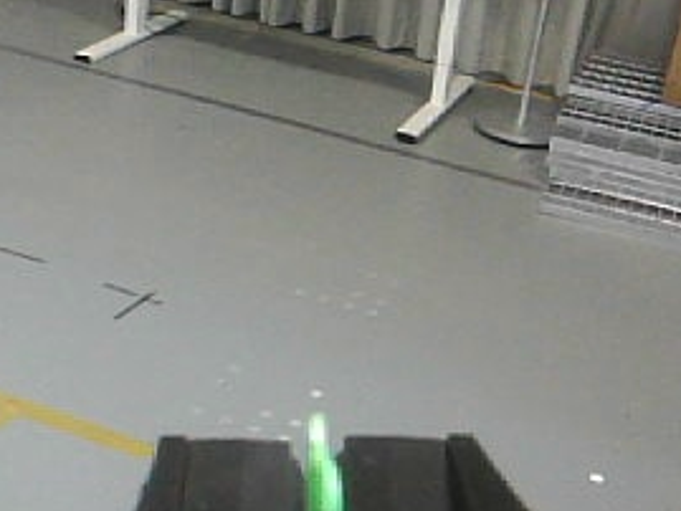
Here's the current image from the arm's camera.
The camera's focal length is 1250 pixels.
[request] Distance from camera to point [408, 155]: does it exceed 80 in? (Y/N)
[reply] Y.
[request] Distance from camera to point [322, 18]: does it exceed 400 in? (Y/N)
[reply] N.
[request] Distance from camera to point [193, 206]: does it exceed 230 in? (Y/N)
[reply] N.
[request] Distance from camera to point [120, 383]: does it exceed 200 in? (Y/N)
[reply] N.
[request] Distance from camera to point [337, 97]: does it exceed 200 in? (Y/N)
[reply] N.
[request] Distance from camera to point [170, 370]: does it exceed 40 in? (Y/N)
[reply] Y.
